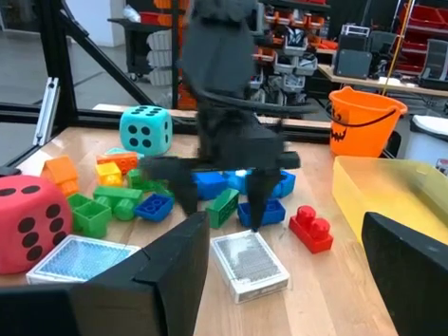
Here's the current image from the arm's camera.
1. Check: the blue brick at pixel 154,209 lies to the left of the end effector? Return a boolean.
True
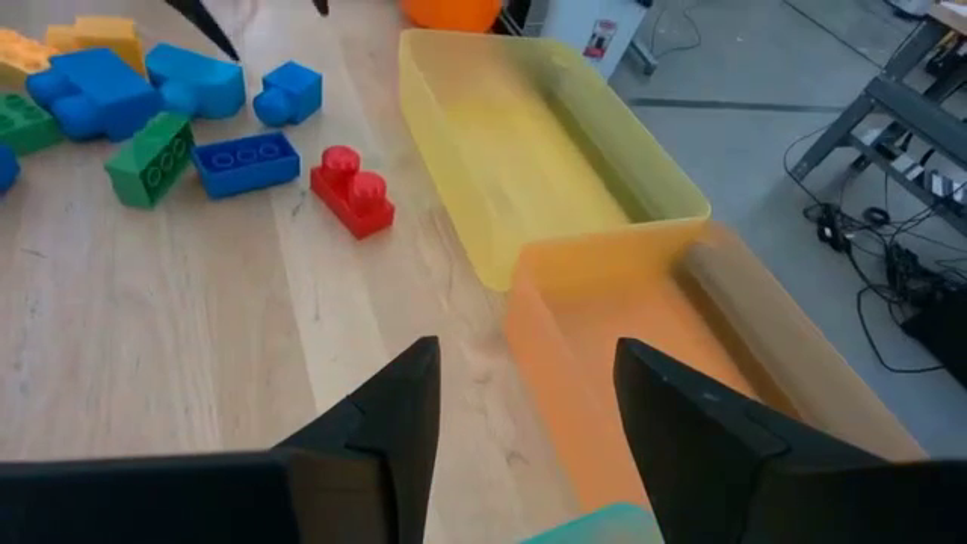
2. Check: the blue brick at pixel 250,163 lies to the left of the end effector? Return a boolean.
True
